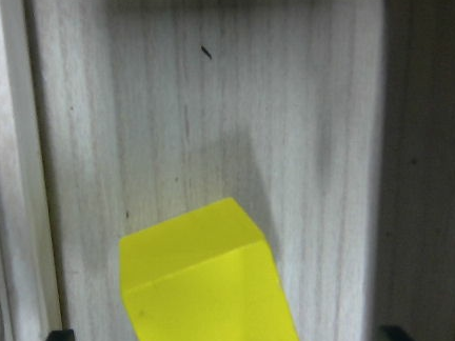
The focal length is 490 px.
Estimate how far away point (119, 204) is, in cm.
19.3
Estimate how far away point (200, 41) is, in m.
0.185
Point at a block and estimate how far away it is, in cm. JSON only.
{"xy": [208, 304], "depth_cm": 15.5}
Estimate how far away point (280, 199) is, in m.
0.203
